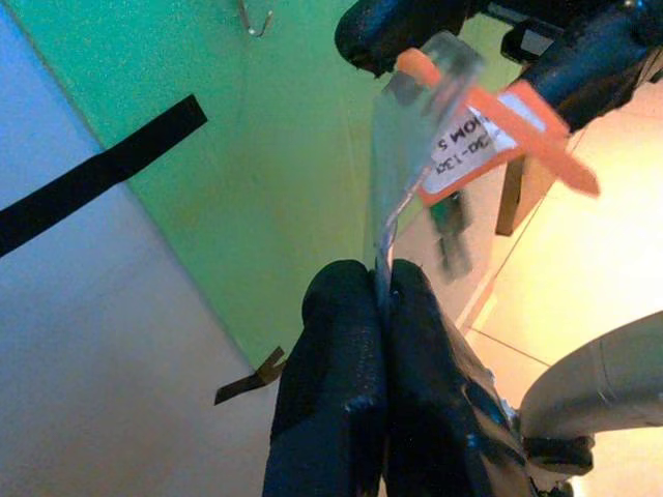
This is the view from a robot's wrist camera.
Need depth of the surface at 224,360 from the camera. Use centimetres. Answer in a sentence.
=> The distance between the lens and the surface at 224,360 is 33.3 centimetres.
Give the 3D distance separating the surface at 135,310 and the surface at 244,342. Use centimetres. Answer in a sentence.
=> Going straight from the surface at 135,310 to the surface at 244,342 covers 11.4 centimetres.
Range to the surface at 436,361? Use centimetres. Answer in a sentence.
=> The camera is separated from the surface at 436,361 by 6.4 centimetres.
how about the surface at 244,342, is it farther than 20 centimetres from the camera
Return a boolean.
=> true
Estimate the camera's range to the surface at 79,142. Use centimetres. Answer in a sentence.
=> The surface at 79,142 has a depth from the camera of 19.2 centimetres.
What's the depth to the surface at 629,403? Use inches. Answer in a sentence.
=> The surface at 629,403 sits 15.6 inches from the camera.
